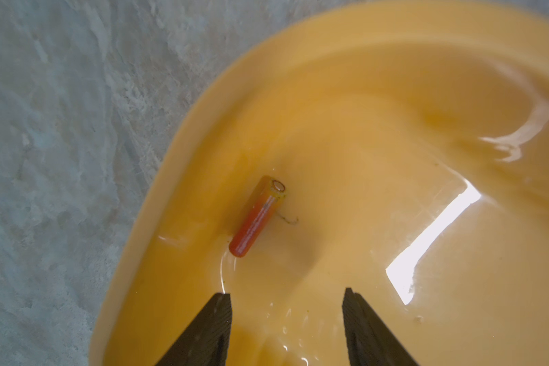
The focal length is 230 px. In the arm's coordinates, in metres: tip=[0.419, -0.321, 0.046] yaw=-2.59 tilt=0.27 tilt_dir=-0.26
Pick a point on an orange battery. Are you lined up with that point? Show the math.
Orange battery: pixel (268, 196)
Going straight down, the gripper lands at: (297, 264)
Error right in the picture ≈ -0.013 m
Error up in the picture ≈ 0.034 m
Picture right, in the arm's axes = (cos(yaw), sin(yaw)) = (cos(-2.59), sin(-2.59)) = (-0.852, -0.524)
Picture up, in the arm's axes = (-sin(yaw), cos(yaw)) = (0.524, -0.852)
Move = error right × picture right + error up × picture up = -0.013 × (-0.852, -0.524) + 0.034 × (0.524, -0.852) = (0.029, -0.022) m
Goal = tip + move = (0.419, -0.321) + (0.029, -0.022) = (0.448, -0.343) m
Length of the move = √(0.029² + (-0.022)²) = 0.036 m
Lined up (within 0.02 m)? 0.036 ≥ 0.02, so no
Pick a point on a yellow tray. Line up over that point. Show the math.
Yellow tray: pixel (471, 252)
Going straight down, the gripper lands at: (297, 264)
Error right in the picture ≈ 0.075 m
Error up in the picture ≈ 0.015 m
Picture right, in the arm's axes = (cos(yaw), sin(yaw)) = (cos(-2.59), sin(-2.59)) = (-0.852, -0.524)
Picture up, in the arm's axes = (-sin(yaw), cos(yaw)) = (0.524, -0.852)
Move = error right × picture right + error up × picture up = 0.075 × (-0.852, -0.524) + 0.015 × (0.524, -0.852) = (-0.056, -0.052) m
Goal = tip + move = (0.419, -0.321) + (-0.056, -0.052) = (0.363, -0.373) m
Length of the move = √((-0.056)² + (-0.052)²) = 0.076 m
Lined up already (within 0.02 m)? 0.076 ≥ 0.02, so no
